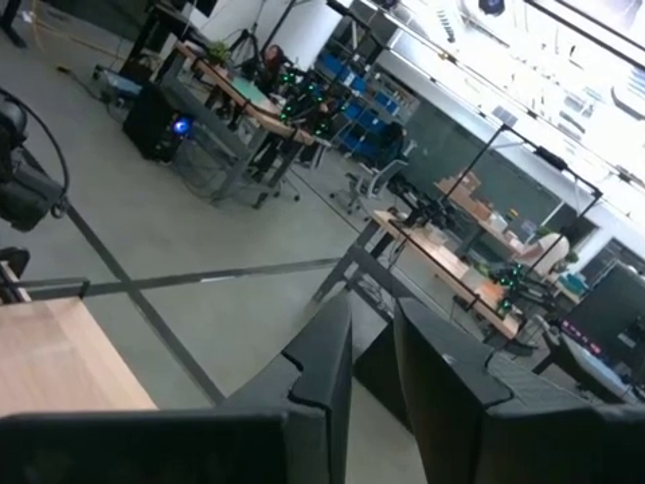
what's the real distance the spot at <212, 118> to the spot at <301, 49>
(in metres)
Around 1.33 meters

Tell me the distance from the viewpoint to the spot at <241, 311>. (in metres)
Around 2.62 meters

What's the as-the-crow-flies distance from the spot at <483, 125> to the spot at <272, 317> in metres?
Around 3.29 meters

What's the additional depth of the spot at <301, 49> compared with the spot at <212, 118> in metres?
Around 0.73 meters

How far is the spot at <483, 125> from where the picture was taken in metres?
Around 4.66 meters

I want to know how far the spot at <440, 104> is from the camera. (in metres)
Around 4.85 meters

